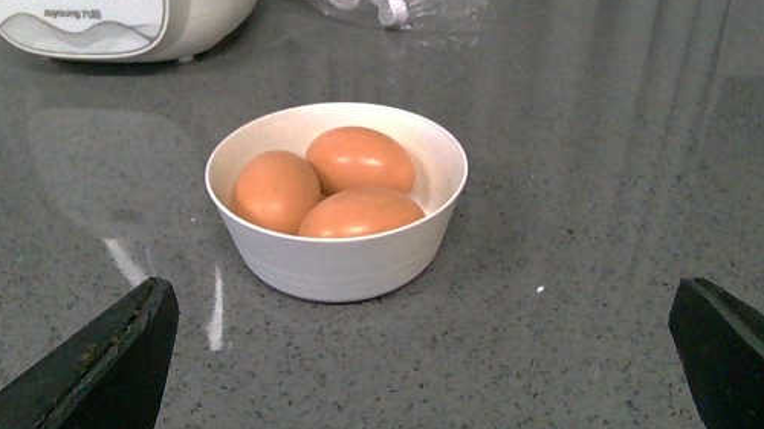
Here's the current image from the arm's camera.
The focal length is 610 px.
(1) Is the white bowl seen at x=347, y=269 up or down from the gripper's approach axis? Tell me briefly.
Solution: It's down in the gripper's frame.
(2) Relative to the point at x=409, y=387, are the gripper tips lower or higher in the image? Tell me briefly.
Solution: The gripper tips are higher in the image.
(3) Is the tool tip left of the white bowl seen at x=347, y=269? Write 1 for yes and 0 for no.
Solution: 0
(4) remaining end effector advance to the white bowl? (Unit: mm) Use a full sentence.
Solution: The forward distance from the fingertips along the gripper's axis to the white bowl is 109mm.
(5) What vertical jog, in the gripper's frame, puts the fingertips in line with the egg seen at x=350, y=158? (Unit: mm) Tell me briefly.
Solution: Move 76mm down.
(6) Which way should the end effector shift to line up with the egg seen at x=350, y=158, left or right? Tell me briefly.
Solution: The egg seen at x=350, y=158 lies to the gripper's left.
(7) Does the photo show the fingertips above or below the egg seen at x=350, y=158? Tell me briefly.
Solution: The fingertips appear below the egg seen at x=350, y=158 in the photo.
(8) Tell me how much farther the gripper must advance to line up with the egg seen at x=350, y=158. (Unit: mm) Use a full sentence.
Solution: The forward offset of the egg seen at x=350, y=158 from the gripper's fingertips along the approach axis is 178mm.
